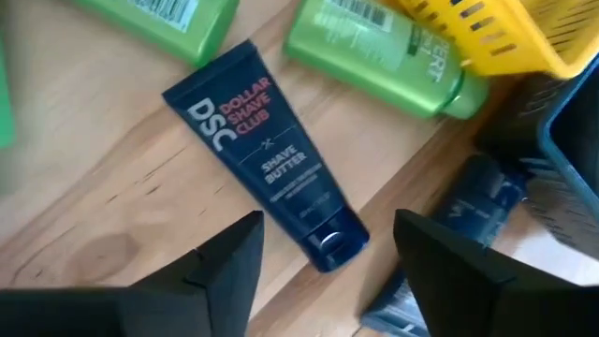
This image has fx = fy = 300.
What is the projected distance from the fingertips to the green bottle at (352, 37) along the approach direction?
Close to 4 centimetres.
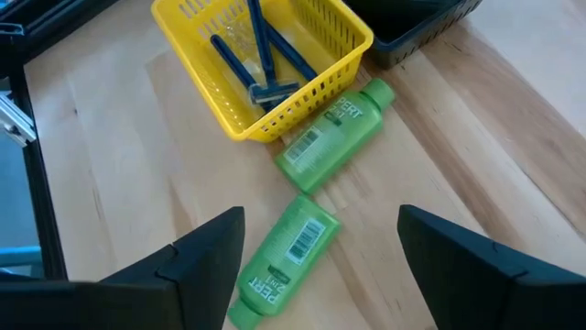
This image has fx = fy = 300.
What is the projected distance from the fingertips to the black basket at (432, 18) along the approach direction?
Close to 11 centimetres.
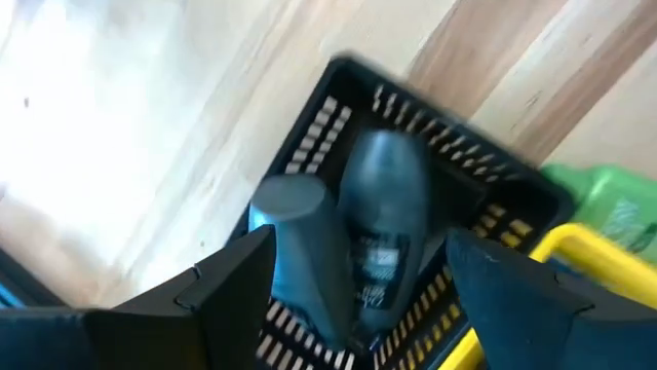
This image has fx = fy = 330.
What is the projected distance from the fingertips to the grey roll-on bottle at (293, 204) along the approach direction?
Close to 2 centimetres.
